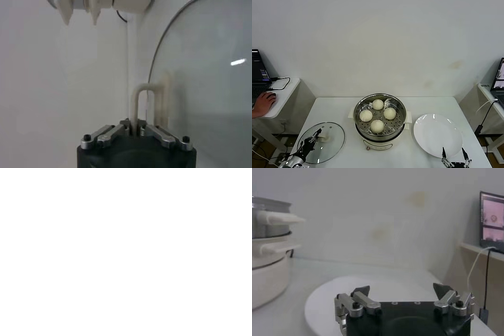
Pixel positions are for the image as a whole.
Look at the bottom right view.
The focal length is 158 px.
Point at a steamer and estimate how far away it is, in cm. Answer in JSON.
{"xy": [263, 271], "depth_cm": 31.3}
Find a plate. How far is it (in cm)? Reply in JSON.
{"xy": [322, 299], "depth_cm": 35.9}
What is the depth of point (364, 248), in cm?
70.9
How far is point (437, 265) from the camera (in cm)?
78.4
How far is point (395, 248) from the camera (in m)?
0.732
